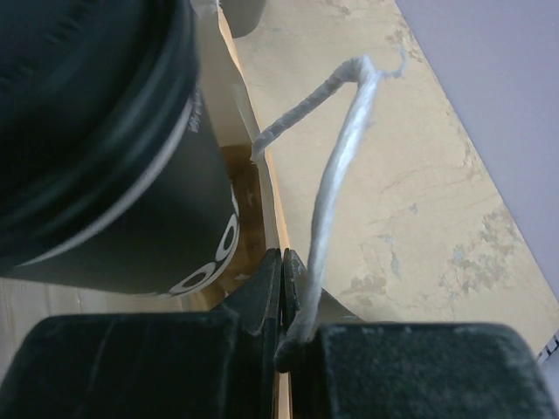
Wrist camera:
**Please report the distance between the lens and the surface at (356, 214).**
49.6 centimetres

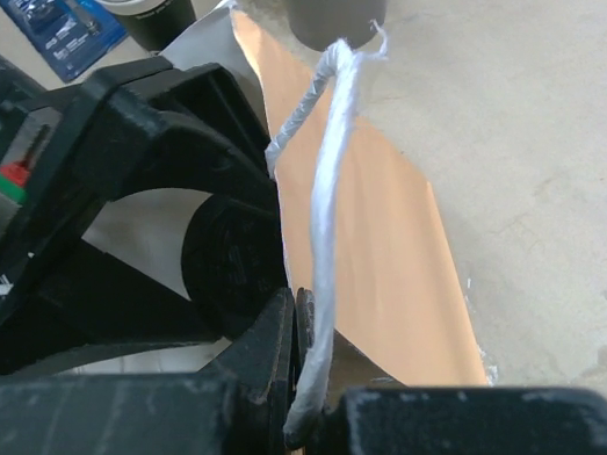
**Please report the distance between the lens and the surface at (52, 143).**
9.5 centimetres

